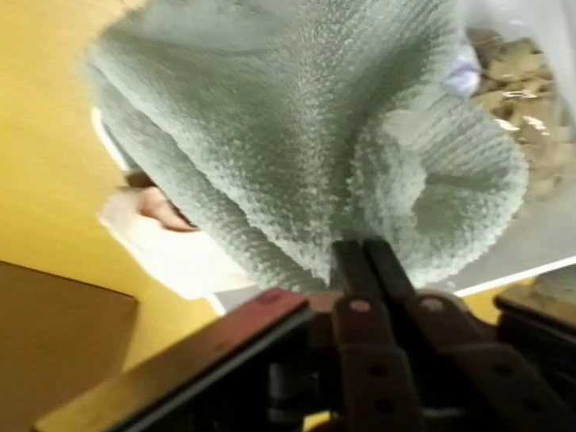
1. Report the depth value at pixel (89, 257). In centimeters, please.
71.0 centimeters
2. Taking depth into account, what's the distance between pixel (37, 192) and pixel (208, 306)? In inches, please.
9.7 inches
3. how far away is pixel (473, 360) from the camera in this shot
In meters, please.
0.101 meters
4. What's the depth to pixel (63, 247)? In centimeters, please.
70.3 centimeters
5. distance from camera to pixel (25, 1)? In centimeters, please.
55.0 centimeters
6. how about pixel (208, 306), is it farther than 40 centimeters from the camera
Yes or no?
Yes
